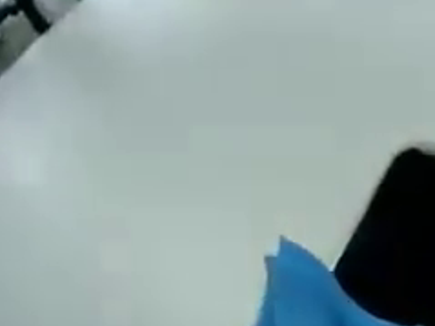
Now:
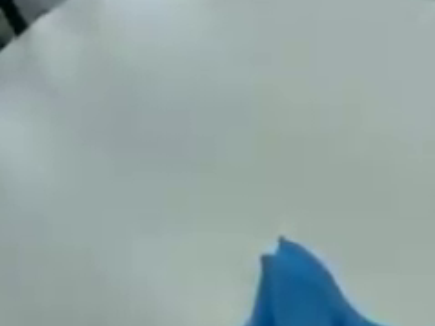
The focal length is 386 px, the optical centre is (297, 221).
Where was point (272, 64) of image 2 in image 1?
[326, 1]
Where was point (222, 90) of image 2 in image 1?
[290, 19]
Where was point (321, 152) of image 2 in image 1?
[384, 45]
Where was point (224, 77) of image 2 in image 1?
[288, 12]
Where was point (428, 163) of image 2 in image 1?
out of view
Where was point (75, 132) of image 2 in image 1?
[154, 66]
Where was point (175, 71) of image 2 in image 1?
[240, 15]
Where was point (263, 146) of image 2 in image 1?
[337, 46]
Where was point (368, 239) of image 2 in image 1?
out of view
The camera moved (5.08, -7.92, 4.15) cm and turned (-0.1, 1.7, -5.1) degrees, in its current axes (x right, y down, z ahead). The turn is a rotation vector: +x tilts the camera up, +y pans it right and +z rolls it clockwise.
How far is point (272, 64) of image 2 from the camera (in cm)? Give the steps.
Same point in image 1: (326, 1)
Lens distortion: too large to triangulate
Depth ≈ 25.3 cm
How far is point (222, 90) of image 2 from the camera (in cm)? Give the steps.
Same point in image 1: (290, 19)
Lens distortion: too large to triangulate
Depth ≈ 24.6 cm
